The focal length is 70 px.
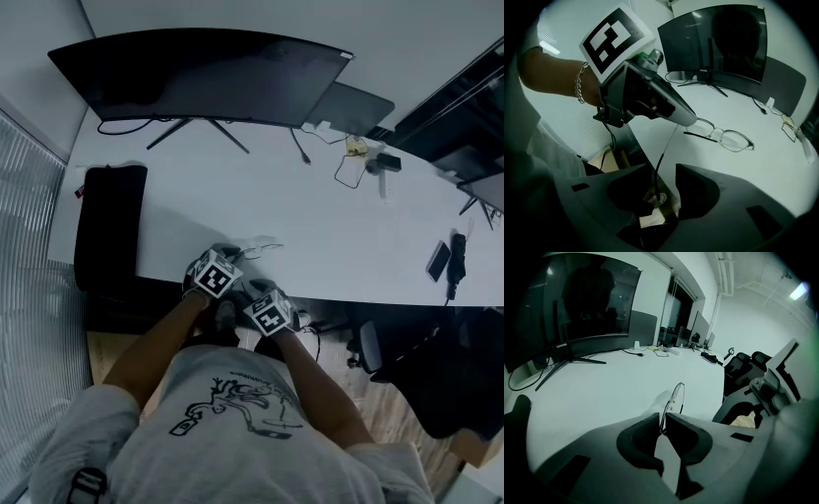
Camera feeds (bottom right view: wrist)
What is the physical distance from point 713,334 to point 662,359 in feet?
6.400

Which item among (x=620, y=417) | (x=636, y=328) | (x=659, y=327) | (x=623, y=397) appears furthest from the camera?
(x=659, y=327)

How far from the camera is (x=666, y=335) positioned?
1.127m

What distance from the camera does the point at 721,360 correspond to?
1.094 metres

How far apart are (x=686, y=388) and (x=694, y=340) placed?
0.937m

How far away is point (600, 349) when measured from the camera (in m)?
0.349

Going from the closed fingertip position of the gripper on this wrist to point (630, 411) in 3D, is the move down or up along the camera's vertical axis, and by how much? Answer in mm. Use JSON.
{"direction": "down", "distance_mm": 25}

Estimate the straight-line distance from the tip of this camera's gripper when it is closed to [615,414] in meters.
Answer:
0.121

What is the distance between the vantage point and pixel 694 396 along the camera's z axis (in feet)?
0.783

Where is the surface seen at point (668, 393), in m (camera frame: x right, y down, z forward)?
(0.019, 0.050, 0.229)

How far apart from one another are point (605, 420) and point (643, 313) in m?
0.589

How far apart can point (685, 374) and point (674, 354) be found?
0.286 metres

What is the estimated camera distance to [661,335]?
3.375 feet

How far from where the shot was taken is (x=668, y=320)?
1134mm

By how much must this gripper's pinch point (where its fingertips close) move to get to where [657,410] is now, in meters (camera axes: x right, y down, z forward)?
(-0.020, 0.027, 0.067)

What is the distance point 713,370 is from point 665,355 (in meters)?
0.378

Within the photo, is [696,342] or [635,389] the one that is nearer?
[635,389]

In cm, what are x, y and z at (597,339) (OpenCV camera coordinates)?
(-28.7, -17.3, 24.6)

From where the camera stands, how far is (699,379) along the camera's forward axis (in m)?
0.345

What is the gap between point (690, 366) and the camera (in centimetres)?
46.1

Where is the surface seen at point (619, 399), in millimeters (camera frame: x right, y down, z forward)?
(-113, 56, 176)

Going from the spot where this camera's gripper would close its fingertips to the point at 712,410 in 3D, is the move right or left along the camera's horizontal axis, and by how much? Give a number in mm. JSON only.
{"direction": "right", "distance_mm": 154}

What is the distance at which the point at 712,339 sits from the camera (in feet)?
5.370

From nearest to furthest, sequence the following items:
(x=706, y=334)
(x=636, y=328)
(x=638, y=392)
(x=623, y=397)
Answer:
(x=623, y=397), (x=638, y=392), (x=636, y=328), (x=706, y=334)

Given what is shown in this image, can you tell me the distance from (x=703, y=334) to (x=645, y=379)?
129.3cm

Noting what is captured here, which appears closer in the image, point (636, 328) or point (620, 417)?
point (620, 417)

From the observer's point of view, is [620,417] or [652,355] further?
[652,355]
